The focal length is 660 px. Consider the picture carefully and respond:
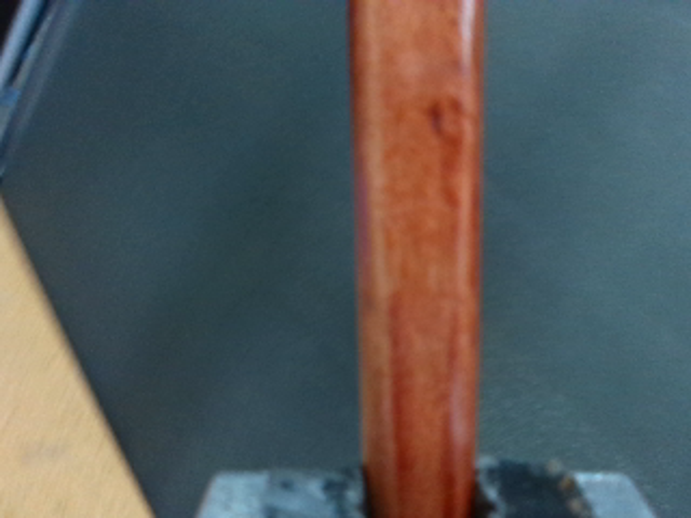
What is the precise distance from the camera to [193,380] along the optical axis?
476 mm

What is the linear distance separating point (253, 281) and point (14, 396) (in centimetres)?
21.3

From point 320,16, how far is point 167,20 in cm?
16.7

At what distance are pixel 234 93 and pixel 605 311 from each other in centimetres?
30.4

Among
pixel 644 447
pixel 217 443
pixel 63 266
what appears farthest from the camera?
pixel 63 266

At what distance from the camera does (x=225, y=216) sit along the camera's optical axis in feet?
1.557

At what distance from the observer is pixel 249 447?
437mm

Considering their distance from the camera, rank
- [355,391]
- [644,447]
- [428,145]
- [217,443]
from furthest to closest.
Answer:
1. [217,443]
2. [355,391]
3. [644,447]
4. [428,145]

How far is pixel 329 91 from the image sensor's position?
1.408 feet

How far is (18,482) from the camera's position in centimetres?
44.4

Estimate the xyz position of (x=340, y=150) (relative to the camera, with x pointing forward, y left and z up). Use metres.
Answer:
(0.418, 0.011, 0.068)

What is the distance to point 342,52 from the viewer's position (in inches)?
16.82

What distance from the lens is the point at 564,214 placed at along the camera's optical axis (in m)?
0.330

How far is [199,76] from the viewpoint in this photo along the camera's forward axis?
0.509 metres

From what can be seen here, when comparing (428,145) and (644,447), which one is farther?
(644,447)

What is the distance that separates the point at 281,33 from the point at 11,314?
0.334m

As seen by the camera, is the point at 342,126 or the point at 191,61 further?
the point at 191,61

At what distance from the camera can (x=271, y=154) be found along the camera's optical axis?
0.455 metres

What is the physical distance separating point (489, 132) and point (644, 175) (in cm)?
8.5

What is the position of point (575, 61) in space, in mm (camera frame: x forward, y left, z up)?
(337, -111, 99)

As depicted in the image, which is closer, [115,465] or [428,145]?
[428,145]

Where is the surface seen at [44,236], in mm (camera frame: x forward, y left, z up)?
(616, 289, 20)

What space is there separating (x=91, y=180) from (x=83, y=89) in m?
0.091
